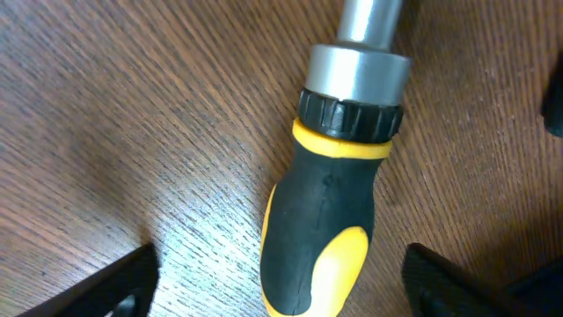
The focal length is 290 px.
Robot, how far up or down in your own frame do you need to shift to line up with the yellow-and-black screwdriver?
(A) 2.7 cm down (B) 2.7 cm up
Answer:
(B)
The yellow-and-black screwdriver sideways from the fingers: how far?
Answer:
1.0 cm to the right
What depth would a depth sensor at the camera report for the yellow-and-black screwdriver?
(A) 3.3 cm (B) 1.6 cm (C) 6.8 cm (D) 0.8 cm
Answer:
(C)
